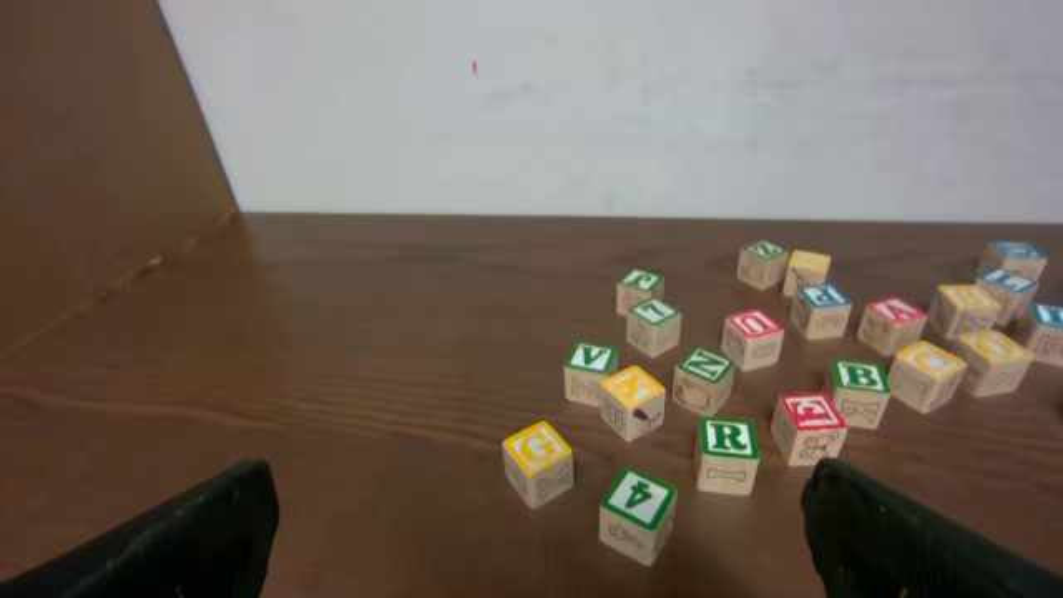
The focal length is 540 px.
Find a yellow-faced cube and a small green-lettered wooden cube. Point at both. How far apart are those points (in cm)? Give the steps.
Yellow-faced cube: at (927, 371), depth ~ 33.3 cm
Small green-lettered wooden cube: at (724, 450), depth ~ 29.3 cm
Gap in the image plane ~ 14.6 cm
Depth gap = 33.3 - 29.3 = 4.0 cm
Straight-line distance = sqrt(gap in the image plane**2 + depth gap**2) = sqrt(14.6**2 + 4.0**2) = 15.1 cm
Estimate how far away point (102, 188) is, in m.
0.543
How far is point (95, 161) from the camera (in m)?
0.534
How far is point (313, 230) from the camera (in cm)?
65.2
